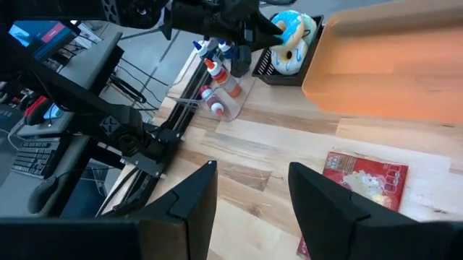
Relative to the gripper, how far over to the left or right is the red popcorn packet @ (370, 177)? Answer: Right 182 mm
Relative to the gripper, how far over to the left or right is the blue donut @ (288, 20)? Answer: Right 101 mm
Relative to the gripper, how far over to the left or right is the black basket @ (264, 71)? Answer: Right 60 mm
Along the gripper's pointing direction, would the black basket lie beyond a 200 mm advance? Reply YES or NO. Answer: YES
How deep is the blue donut @ (288, 20) relative to the fingertips, in the gripper's pointing direction? Answer: 416 mm
Quick one: in the hand's frame, is the red popcorn packet @ (370, 177) up or down from the tool line, and how far? Answer: Down 118 mm
Given the gripper's current pointing direction, how far ahead of the fingertips is the red popcorn packet @ (370, 177)? Answer: 186 mm
